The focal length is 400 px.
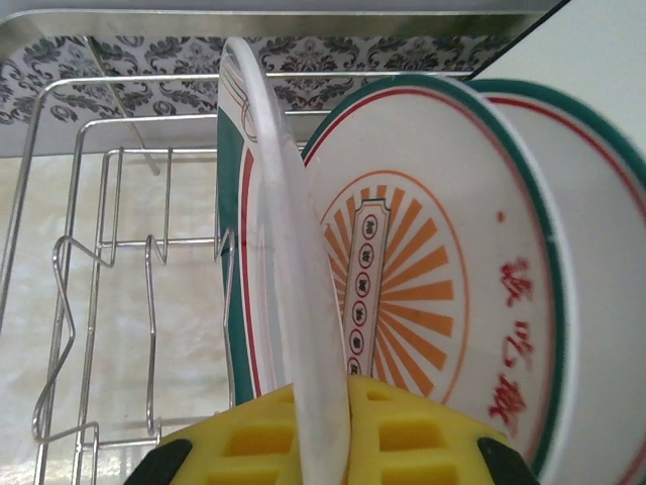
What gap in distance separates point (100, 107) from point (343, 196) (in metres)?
0.163

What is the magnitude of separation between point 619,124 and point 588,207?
35 mm

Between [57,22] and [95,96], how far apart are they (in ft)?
0.169

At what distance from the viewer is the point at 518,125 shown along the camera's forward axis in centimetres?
13.8

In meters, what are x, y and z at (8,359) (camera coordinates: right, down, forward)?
(-0.189, 0.067, 0.235)

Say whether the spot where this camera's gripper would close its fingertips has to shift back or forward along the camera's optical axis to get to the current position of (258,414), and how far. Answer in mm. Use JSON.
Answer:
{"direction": "back", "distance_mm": 21}

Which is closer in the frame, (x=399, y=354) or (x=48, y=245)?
(x=399, y=354)

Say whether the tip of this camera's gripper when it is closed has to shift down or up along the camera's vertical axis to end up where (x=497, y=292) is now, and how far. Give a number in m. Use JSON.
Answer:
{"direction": "up", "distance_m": 0.022}

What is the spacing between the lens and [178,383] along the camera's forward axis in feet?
0.780

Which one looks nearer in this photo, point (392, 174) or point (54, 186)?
point (392, 174)

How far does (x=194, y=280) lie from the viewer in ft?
0.841

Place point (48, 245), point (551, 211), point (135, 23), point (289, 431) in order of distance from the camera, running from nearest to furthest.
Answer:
point (289, 431)
point (551, 211)
point (135, 23)
point (48, 245)

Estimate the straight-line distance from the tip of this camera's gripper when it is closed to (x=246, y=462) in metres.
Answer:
0.037

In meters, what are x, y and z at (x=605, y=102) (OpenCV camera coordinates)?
(0.095, -0.049, 0.132)

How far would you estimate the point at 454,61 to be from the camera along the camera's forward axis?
0.753 feet

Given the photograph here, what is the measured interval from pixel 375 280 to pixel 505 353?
0.067 metres

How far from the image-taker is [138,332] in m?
0.245

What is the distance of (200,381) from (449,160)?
0.194 meters

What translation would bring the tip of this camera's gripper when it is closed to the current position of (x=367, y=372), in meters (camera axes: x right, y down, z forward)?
(0.018, 0.018, 0.076)

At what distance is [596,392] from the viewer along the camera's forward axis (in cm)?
11.1

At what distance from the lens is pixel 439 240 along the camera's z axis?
0.447 ft

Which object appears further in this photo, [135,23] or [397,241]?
[135,23]

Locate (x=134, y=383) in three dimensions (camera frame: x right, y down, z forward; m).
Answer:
(-0.113, 0.082, 0.236)

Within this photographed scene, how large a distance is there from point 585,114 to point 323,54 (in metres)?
0.141

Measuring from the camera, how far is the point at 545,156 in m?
0.129

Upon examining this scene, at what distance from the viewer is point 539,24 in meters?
0.157

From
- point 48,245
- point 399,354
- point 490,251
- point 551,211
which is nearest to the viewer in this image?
point 551,211
